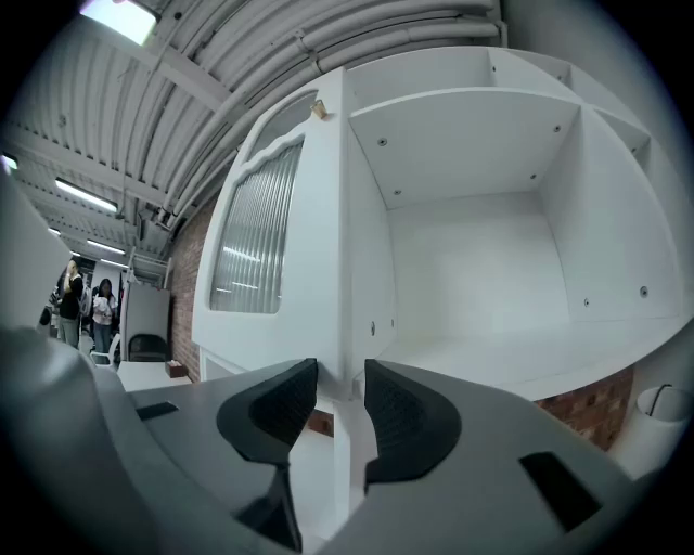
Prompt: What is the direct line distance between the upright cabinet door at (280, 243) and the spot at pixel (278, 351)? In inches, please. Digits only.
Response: 4.2

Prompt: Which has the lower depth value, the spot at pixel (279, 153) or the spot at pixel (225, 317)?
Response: spot at pixel (225, 317)

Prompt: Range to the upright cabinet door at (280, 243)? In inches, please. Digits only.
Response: 6.4

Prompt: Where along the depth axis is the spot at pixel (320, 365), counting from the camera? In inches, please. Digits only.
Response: 4.1

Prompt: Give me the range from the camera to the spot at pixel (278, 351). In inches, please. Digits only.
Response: 4.9

